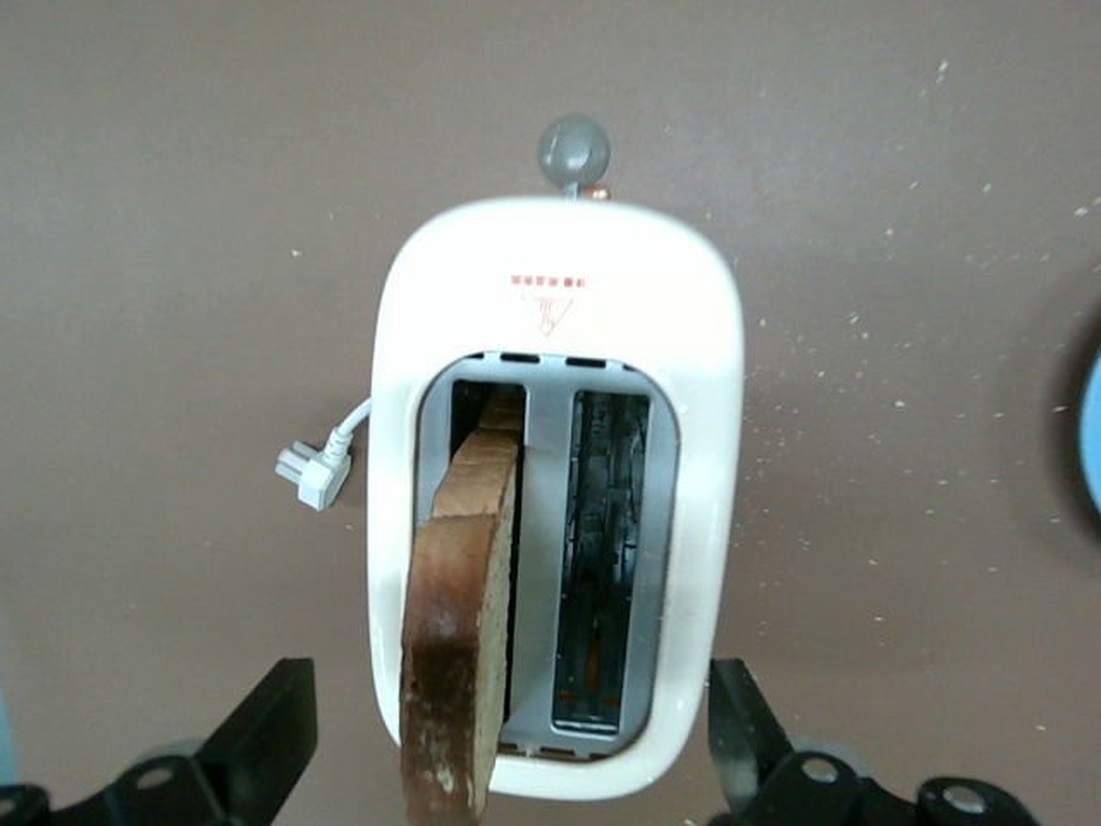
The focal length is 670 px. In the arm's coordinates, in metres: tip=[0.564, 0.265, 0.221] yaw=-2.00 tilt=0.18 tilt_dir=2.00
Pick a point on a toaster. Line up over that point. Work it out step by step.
Toaster: pixel (558, 370)
Where the gripper would land: (551, 551)
Offset right in the picture ≈ 0.004 m
Offset up in the picture ≈ 0.064 m
Picture right, in the arm's axes = (cos(yaw), sin(yaw)) = (cos(-2.00), sin(-2.00)) = (-0.416, -0.909)
Picture up, in the arm's axes = (-sin(yaw), cos(yaw)) = (0.909, -0.416)
Move = offset right × picture right + offset up × picture up = 0.004 × (-0.416, -0.909) + 0.064 × (0.909, -0.416) = (0.057, -0.030) m
Goal = tip + move = (0.564, 0.265) + (0.057, -0.030) = (0.621, 0.235) m
Length of the move = √(0.057² + (-0.030)²) = 0.064 m
Lined up to begin with (within 0.02 m)? 0.064 ≥ 0.02, so no
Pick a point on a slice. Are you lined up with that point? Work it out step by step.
Slice: pixel (460, 637)
Where the gripper would land: (551, 551)
Offset right in the picture ≈ -0.014 m
Offset up in the picture ≈ 0.010 m, after correcting for the viewing angle (in raw pixels, the point is below the landing spot)
Picture right, in the arm's axes = (cos(yaw), sin(yaw)) = (cos(-2.00), sin(-2.00)) = (-0.416, -0.909)
Picture up, in the arm's axes = (-sin(yaw), cos(yaw)) = (0.909, -0.416)
Move = offset right × picture right + offset up × picture up = -0.014 × (-0.416, -0.909) + 0.010 × (0.909, -0.416) = (0.015, 0.009) m
Goal = tip + move = (0.564, 0.265) + (0.015, 0.009) = (0.579, 0.274) m
Length of the move = √(0.015² + 0.009²) = 0.017 m
Lined up (within 0.02 m)? 0.017 < 0.02, so yes
